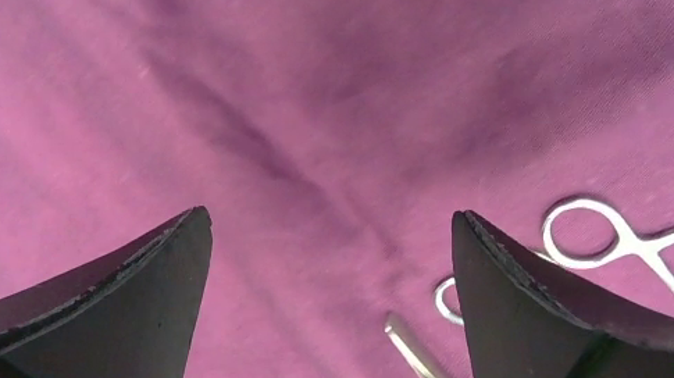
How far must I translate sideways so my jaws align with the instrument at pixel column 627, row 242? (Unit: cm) For the instrument at pixel column 627, row 242: 10.3 cm right.
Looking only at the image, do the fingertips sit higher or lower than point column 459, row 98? In the image, the fingertips appear lower than point column 459, row 98.
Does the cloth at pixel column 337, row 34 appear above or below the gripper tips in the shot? The cloth at pixel column 337, row 34 appears above the gripper tips in the shot.
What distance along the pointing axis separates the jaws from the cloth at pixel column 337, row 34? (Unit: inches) Around 2.2 in to go.
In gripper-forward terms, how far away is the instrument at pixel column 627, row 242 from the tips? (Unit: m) The instrument at pixel column 627, row 242 is 0.019 m ahead.
